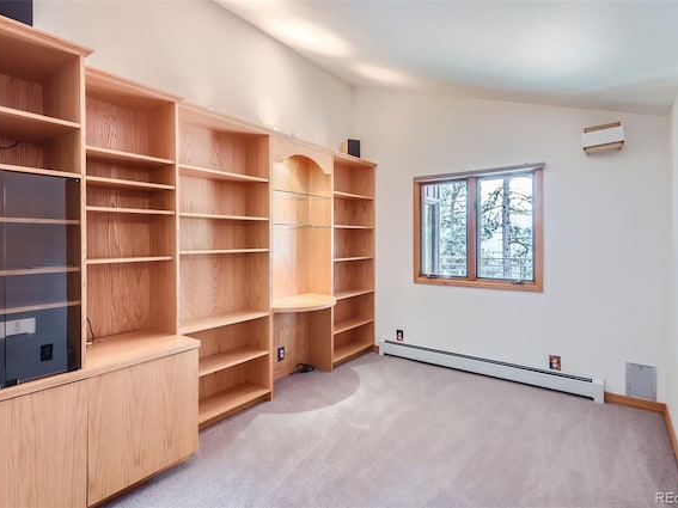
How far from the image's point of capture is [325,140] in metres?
4.15

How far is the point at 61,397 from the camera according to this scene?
67.8 inches

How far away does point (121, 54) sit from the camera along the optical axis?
2.46 m

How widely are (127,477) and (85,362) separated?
0.64m

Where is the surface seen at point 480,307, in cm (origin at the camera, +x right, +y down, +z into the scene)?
(143, 55, 369)

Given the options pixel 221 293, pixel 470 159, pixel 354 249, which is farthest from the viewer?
pixel 354 249

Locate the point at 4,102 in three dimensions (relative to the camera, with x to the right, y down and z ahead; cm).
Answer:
(-172, -78, 196)

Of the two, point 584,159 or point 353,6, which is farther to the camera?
point 584,159

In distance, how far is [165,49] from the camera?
107 inches

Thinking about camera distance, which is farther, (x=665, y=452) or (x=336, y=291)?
(x=336, y=291)

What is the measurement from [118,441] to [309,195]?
2637 millimetres

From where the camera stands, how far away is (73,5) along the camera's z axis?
7.29 feet

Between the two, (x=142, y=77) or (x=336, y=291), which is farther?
(x=336, y=291)

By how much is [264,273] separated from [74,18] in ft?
6.61

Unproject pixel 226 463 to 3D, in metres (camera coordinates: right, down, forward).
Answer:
(-0.67, 1.25, 2.23)

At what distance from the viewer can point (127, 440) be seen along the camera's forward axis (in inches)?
76.1

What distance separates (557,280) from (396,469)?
2.22 metres

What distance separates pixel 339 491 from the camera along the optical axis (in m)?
1.96

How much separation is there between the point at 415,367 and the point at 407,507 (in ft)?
6.84

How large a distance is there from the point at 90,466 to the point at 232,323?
125cm

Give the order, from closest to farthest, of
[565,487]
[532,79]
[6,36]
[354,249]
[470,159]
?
[6,36] → [565,487] → [532,79] → [470,159] → [354,249]

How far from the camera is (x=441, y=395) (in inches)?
125

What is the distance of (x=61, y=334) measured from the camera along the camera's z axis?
70.7 inches
